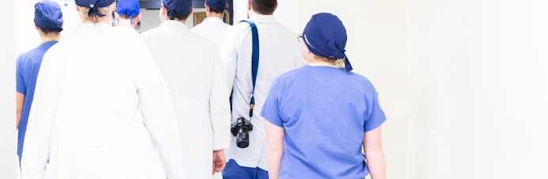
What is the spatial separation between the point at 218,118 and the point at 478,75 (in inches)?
46.6

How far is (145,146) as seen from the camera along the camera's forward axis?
7.77ft

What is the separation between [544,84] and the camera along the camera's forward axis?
2282 millimetres

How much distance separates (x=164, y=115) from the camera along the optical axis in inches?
95.8

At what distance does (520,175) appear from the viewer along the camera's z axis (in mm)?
2474

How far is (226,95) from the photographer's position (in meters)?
3.40

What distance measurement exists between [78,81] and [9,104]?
0.36m

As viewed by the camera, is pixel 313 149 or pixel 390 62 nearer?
pixel 313 149

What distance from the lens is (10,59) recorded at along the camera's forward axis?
2.47 meters

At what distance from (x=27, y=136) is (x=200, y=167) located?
119cm

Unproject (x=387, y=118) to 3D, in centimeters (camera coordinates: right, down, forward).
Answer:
(62, 16, 400)

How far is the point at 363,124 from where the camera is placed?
2.57 metres

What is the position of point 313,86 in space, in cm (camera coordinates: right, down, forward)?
(14, -1, 249)

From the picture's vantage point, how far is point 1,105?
7.72 feet

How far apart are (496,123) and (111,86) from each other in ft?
4.64

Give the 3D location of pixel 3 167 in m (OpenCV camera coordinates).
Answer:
(-0.95, 0.27, 2.38)

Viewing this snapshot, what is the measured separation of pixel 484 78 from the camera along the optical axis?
110 inches

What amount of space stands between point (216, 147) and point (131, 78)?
1.12 meters

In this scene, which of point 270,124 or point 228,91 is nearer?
point 270,124

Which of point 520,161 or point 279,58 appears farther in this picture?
point 279,58

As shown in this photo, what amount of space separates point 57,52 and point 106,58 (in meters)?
0.17
